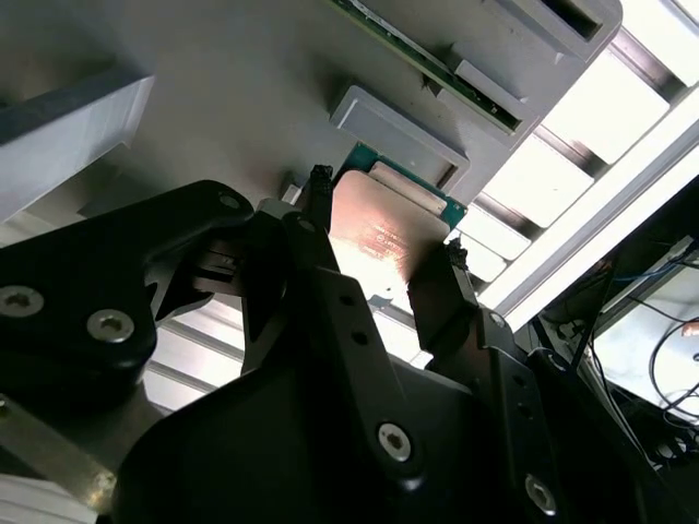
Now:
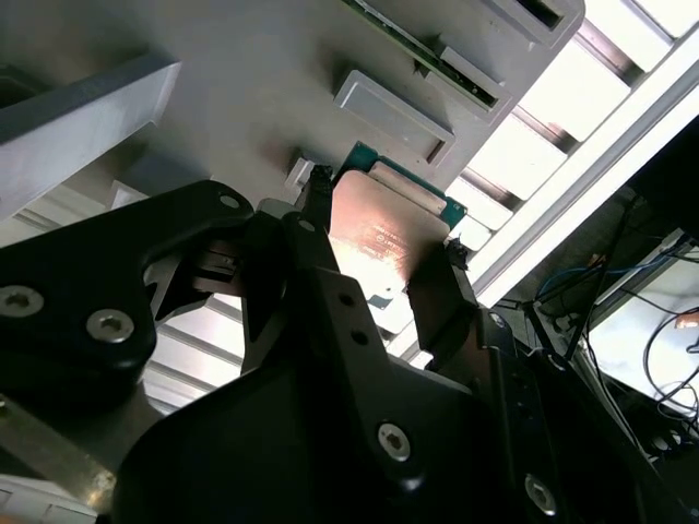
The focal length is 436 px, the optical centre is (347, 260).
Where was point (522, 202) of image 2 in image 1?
[541, 230]
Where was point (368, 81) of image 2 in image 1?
[370, 98]
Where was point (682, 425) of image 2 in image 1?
[688, 433]
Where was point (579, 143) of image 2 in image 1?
[608, 166]
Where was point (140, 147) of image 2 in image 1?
[110, 171]
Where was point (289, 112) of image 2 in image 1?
[279, 132]
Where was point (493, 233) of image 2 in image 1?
[508, 262]
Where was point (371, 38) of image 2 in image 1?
[373, 48]
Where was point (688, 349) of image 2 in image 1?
[695, 357]
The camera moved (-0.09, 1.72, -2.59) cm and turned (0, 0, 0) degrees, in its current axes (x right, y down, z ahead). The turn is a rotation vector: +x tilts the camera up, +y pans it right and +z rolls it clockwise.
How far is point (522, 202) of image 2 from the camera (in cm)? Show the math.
Match in image 1: (541, 230)
Lens distortion: small
With the camera's turn undone = (541, 230) rotated by (0, 0, 0) degrees = (541, 230)
Disparity in y = 230 - 202 = 28 px
Pixels from centre = 230 - 260 = -30 px
Depth = (focal length * move down - pixels from centre * move ahead) / disparity = (436 * 1.72 - (-30) * (-2.59)) / 28 = (749.92 - 77.7) / 28 = 672.22 / 28 = 24.0 cm
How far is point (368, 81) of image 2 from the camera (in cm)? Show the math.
Match in image 1: (370, 98)
Lens distortion: small
With the camera's turn undone = (370, 98) rotated by (0, 0, 0) degrees = (370, 98)
Disparity in y = 98 - 81 = 17 px
Pixels from centre = 98 - 260 = -162 px
Depth = (focal length * move down - pixels from centre * move ahead) / disparity = (436 * 1.72 - (-162) * (-2.59)) / 17 = (749.92 - 419.58) / 17 = 330.34 / 17 = 19.4 cm
